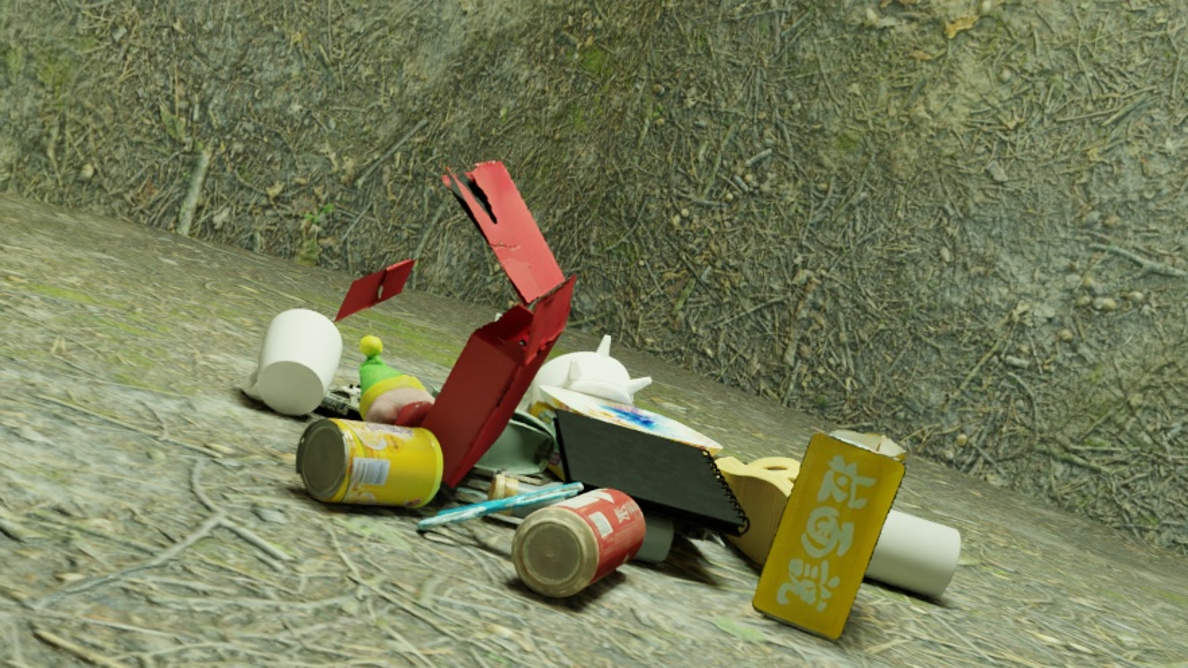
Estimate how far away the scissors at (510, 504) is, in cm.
99.8
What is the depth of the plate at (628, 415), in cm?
139.2
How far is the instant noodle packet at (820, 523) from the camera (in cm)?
111.4
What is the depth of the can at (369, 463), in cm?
100.0
